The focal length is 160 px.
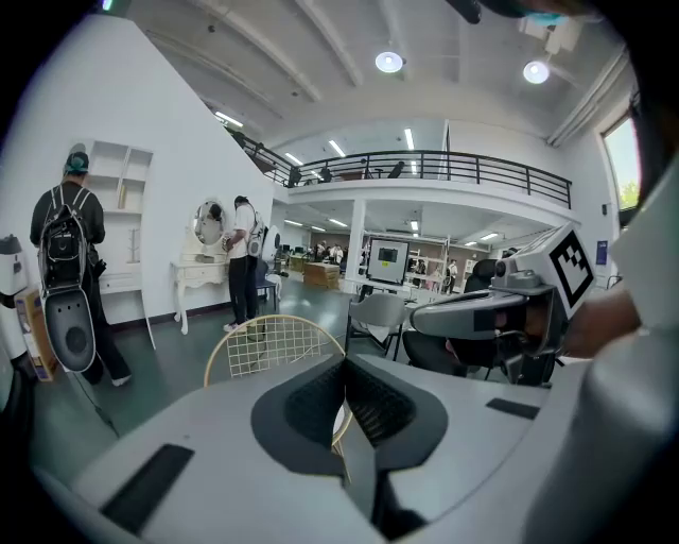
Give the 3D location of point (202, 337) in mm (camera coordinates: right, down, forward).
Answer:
(-1500, 685, 1328)

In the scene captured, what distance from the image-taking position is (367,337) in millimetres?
2009

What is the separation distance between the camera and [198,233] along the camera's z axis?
159.7 centimetres

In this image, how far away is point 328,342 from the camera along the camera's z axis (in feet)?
5.802

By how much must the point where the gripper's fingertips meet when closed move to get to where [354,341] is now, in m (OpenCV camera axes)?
(0.150, 0.798, 1.799)

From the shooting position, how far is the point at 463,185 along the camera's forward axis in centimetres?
252.8

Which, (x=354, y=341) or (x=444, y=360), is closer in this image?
(x=444, y=360)

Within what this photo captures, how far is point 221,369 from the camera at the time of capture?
1.032m

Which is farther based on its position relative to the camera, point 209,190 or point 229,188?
point 229,188

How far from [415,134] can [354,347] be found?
244.21 inches

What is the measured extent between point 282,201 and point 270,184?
2111 millimetres

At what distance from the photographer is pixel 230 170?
1.766 m

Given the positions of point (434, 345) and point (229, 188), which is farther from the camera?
point (229, 188)

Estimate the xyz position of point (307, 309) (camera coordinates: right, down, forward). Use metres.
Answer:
(-0.597, 0.618, 2.657)

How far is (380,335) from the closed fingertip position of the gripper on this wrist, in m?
1.293

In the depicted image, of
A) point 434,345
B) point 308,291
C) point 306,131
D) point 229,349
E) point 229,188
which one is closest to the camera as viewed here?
point 434,345

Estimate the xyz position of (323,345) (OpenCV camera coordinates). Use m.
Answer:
(-0.213, 0.807, 1.690)

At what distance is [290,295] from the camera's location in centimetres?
321.1

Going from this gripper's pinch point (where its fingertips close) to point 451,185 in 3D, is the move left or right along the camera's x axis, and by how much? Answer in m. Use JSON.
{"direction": "right", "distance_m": 2.197}

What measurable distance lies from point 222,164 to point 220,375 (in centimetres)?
248.3

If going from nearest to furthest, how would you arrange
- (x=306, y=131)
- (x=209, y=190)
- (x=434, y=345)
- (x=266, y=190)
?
(x=434, y=345), (x=209, y=190), (x=266, y=190), (x=306, y=131)

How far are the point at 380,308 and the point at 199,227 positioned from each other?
89.82 inches

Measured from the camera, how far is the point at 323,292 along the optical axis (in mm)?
3786

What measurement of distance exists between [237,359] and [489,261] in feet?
7.542

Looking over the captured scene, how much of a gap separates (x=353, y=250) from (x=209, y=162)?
3162mm

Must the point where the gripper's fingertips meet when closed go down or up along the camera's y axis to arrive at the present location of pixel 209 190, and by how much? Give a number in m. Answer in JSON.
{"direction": "up", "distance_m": 1.126}

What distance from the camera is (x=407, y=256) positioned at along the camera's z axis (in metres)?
1.618
